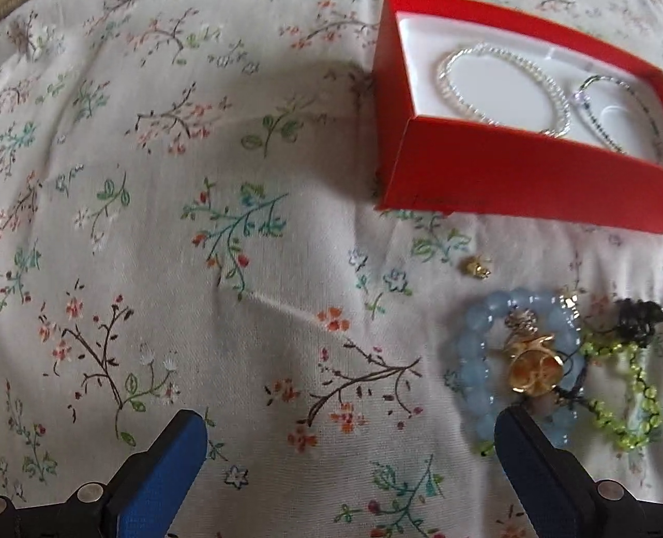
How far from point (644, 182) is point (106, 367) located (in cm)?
24.2

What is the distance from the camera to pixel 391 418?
0.418ft

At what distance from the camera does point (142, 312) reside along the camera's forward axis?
14.1cm

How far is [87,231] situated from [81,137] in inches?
2.74

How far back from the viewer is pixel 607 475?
0.116 metres

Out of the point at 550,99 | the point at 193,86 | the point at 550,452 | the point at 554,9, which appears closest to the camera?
the point at 550,452

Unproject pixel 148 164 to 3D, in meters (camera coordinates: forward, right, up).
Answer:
(0.163, -0.089, 0.052)

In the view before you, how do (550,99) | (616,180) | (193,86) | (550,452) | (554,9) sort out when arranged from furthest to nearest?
(554,9)
(193,86)
(550,99)
(616,180)
(550,452)

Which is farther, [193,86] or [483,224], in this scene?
[193,86]

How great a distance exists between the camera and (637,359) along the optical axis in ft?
0.448

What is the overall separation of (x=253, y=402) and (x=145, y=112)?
16.0 cm

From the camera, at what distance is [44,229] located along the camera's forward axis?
0.161 m

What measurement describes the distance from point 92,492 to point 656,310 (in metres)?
0.219

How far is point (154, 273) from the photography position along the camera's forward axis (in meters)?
0.146

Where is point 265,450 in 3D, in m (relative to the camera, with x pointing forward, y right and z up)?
(0.122, -0.025, -0.064)

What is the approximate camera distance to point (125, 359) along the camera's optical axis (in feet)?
0.441

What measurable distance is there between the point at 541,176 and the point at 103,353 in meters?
0.192

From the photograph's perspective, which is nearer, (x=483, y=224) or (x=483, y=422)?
(x=483, y=422)

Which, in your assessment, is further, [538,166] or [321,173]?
[321,173]

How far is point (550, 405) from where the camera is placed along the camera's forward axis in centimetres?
13.1

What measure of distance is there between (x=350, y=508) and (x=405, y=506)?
0.067ft

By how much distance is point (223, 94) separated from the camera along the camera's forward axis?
17.6cm

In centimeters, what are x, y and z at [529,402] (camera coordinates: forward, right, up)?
(13.3, 8.1, -5.4)
